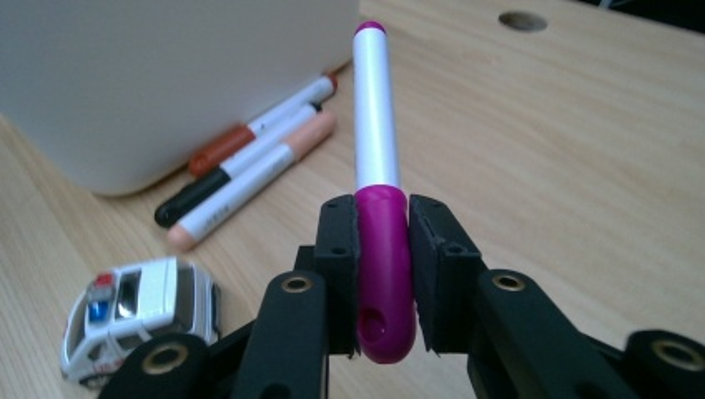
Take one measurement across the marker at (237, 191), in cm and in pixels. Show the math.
True span ≈ 13.3 cm
Opposite edges: (171, 245), (333, 114)
Span in the image = sqrt((333 - 171)^2 + (245 - 114)^2) = 208 px
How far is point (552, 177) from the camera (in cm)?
23.3
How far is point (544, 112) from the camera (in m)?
0.277
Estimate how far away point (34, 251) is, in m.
0.200
